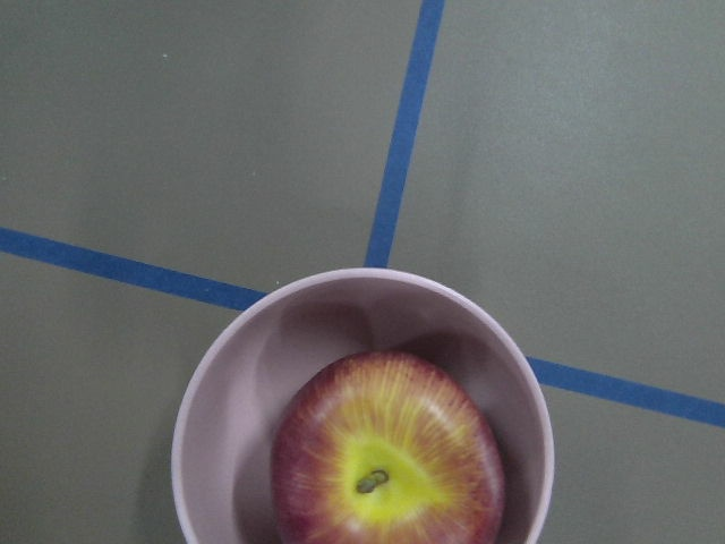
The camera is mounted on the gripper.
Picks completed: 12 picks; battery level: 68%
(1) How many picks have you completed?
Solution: 12 picks
(2) How far away does the apple at (385, 455) sit from the point where this was shot? Measure in centimeters. No need to be exact. Return JSON.
Solution: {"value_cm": 17}
(3) How far is the spot at pixel (433, 188) from me, looking through this camera? Measure in centimeters. No need to be exact. Return JSON.
Solution: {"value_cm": 23}
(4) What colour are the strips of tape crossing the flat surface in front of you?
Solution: The strips of tape are blue.
(5) Is the spot at pixel (85, 88) more in the foreground than the bowl at (228, 353)? Return JSON.
Solution: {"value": false}
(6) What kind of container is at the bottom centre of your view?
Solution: A round bowl
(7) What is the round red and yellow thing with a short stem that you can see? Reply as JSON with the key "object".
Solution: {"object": "apple"}
(8) Estimate how far from the lens the spot at pixel (288, 62) is. Measure in centimeters. No need to be exact. Return JSON.
Solution: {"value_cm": 23}
